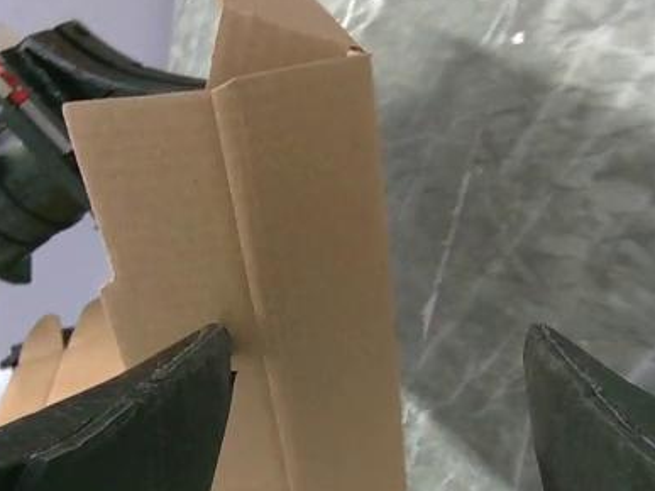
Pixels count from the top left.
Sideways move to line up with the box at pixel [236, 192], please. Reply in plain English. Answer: Laterally, the box lies away from the gripper tips by 31 mm to the left.
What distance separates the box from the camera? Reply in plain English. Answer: The image puts the box at a depth of 148 mm.
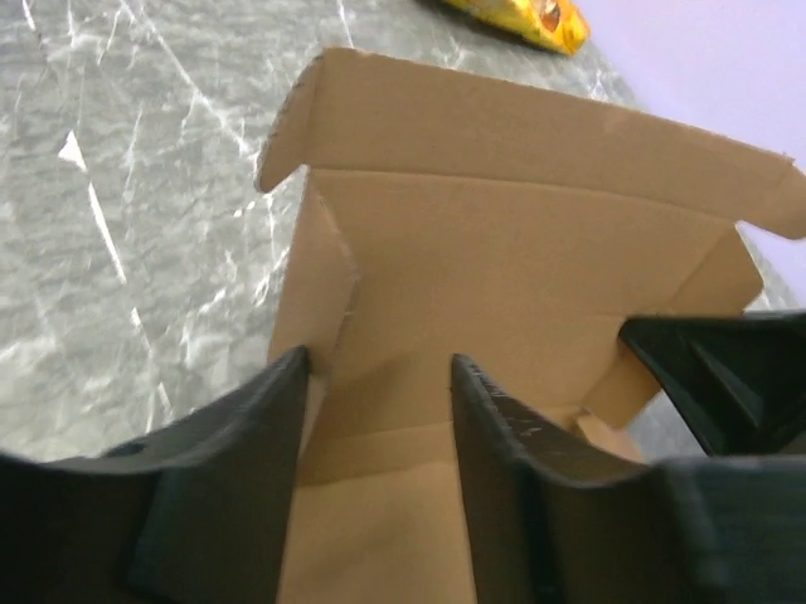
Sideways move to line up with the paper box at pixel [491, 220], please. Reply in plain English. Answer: Laterally, the paper box lies away from the gripper tips by 36 mm to the right.
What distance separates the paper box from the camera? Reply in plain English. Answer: The image puts the paper box at a depth of 166 mm.
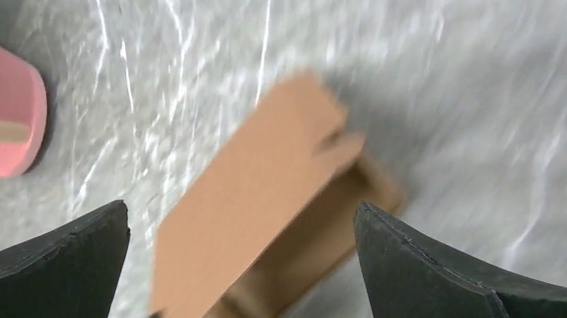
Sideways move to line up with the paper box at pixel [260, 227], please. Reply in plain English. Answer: Laterally, the paper box lies away from the gripper tips by 9 mm to the right.
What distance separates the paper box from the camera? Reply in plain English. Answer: The image puts the paper box at a depth of 237 mm.
